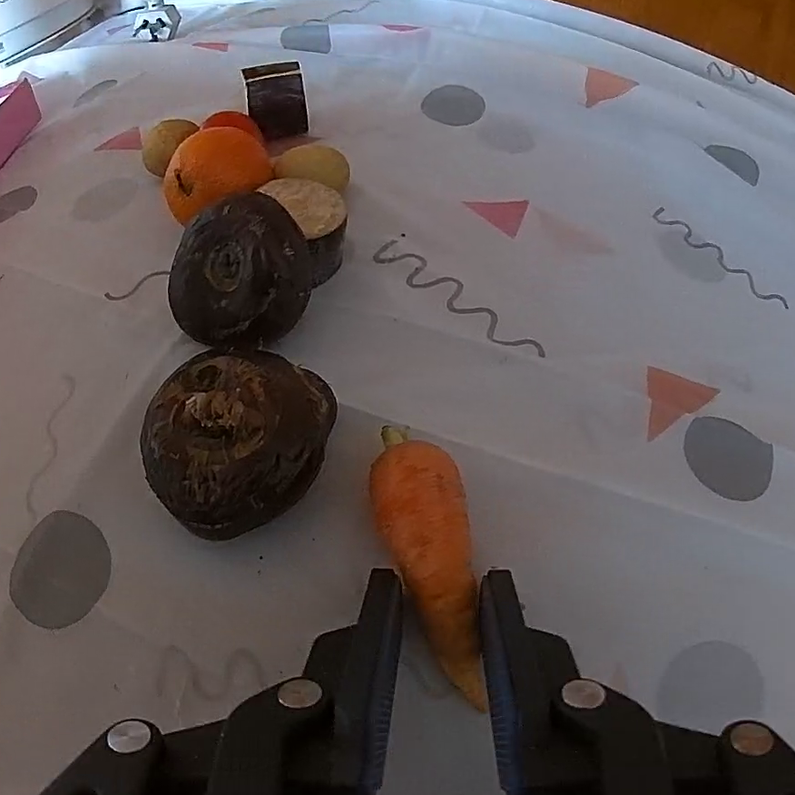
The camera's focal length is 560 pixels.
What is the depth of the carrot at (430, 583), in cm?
13.1
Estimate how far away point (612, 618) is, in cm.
12.3
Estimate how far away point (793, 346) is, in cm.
17.6
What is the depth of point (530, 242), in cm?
18.8
